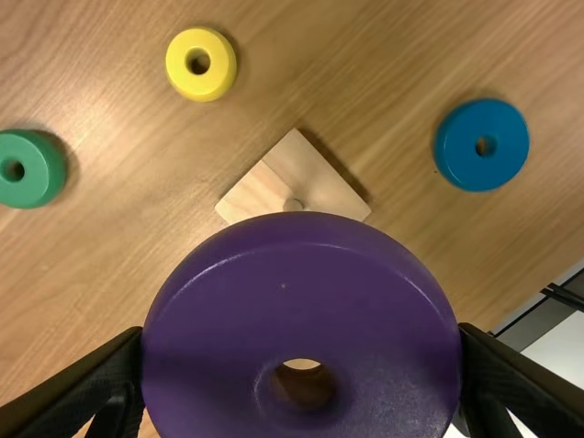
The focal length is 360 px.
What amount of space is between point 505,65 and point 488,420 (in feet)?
0.891

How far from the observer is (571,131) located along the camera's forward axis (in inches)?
10.76

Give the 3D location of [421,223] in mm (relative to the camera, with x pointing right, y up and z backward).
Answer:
(105, -4, -289)

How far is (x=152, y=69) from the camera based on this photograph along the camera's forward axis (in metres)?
0.261

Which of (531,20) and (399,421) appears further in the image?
(531,20)

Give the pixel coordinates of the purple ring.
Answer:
(291,273)

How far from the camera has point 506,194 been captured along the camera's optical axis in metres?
0.284

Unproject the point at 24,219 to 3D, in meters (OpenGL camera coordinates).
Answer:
(-0.214, -0.001, -0.285)

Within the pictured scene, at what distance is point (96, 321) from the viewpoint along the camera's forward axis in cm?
30.6

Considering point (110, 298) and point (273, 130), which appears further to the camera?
point (110, 298)

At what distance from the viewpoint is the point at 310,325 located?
7.2cm

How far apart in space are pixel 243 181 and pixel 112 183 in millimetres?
107

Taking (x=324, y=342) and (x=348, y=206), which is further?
(x=348, y=206)

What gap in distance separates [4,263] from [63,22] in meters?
0.196

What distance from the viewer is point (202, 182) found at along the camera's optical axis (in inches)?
11.01

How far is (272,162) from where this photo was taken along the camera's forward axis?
0.257 meters

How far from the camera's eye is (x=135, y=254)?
29.2 centimetres

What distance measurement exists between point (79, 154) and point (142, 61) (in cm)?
8.7
